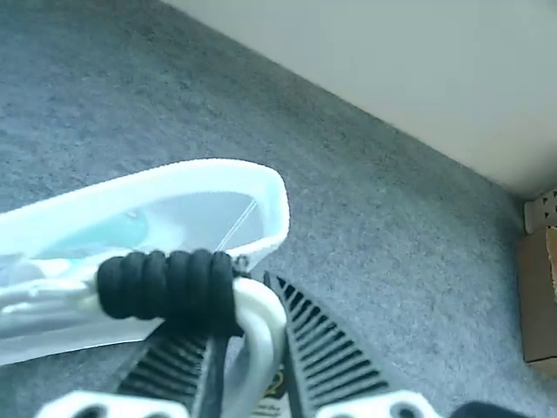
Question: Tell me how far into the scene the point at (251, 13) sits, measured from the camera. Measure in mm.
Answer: Approx. 489mm

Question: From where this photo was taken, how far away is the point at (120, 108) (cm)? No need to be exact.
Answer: Approx. 38cm

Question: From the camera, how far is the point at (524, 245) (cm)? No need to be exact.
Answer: Approx. 51cm

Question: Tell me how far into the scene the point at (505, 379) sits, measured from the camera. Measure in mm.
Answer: Approx. 409mm

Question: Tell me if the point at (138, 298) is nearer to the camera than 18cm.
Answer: Yes

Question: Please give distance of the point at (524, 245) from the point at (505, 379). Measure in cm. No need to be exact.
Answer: Approx. 18cm

